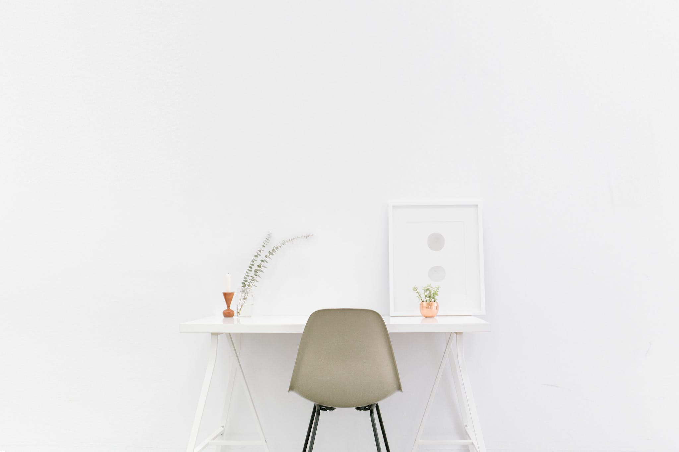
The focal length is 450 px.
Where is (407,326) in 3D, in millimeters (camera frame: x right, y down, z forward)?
(290, 428, 1907)

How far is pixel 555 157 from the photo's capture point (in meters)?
2.37

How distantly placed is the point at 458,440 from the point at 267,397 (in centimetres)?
97

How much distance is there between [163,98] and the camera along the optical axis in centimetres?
250

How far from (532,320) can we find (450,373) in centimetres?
50

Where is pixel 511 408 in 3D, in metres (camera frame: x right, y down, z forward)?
(0.88, 0.93, 2.29)

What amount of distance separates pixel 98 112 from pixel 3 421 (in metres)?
1.76

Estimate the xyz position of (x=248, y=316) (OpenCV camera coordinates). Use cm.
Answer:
(-46, 46, 228)

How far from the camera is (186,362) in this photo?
2391mm

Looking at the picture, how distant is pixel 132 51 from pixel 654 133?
9.42ft

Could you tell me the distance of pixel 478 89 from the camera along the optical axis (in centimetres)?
242

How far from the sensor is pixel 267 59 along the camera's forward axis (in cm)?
247

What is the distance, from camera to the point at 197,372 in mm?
2379

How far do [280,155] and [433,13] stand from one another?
114 centimetres

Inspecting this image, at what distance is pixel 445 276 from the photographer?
2.28 metres

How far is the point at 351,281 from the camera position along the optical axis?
7.71 ft

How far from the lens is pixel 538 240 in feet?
7.69

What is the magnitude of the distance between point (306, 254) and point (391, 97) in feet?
3.15
